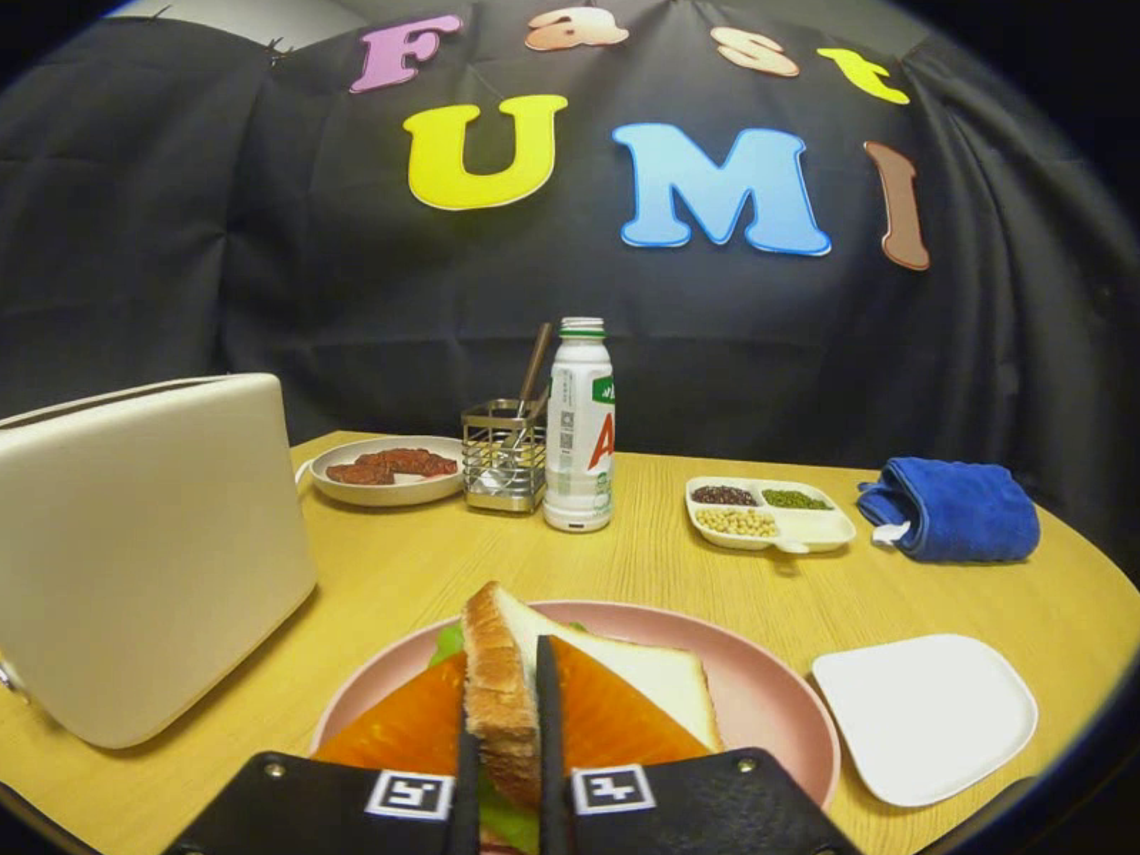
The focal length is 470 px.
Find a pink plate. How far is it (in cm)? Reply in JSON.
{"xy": [778, 692], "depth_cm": 17.6}
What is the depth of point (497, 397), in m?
0.776
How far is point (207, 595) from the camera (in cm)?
18.9
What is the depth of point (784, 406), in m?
0.663
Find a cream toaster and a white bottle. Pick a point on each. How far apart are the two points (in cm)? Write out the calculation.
Cream toaster: at (124, 547), depth ~ 14.0 cm
White bottle: at (579, 428), depth ~ 38.4 cm
Gap in the image plane ~ 22.8 cm
Depth gap = 38.4 - 14.0 = 24.4 cm
Straight-line distance = sqrt(gap in the image plane**2 + depth gap**2) = sqrt(22.8**2 + 24.4**2) = 33.4 cm
